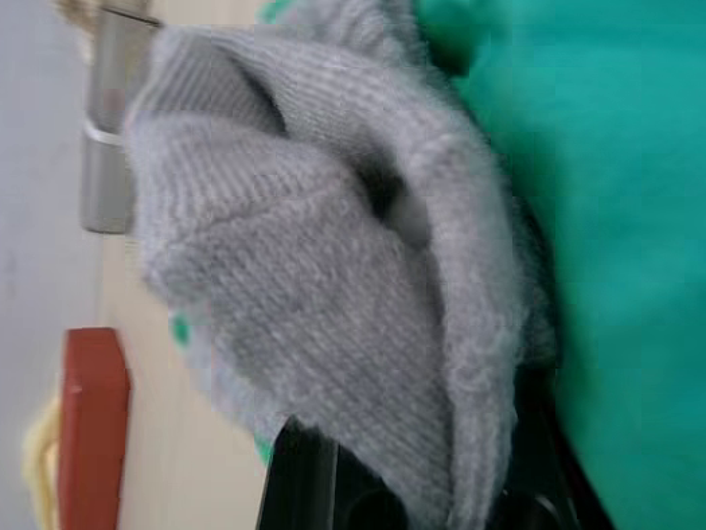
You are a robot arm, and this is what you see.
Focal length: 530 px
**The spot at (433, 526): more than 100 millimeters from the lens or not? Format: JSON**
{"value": false}

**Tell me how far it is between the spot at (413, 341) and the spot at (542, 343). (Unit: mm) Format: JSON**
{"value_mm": 18}

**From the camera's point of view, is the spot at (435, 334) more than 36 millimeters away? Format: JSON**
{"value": true}

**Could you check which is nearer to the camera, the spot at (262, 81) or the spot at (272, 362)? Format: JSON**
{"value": "spot at (272, 362)"}

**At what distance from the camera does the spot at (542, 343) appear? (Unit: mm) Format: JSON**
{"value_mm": 66}

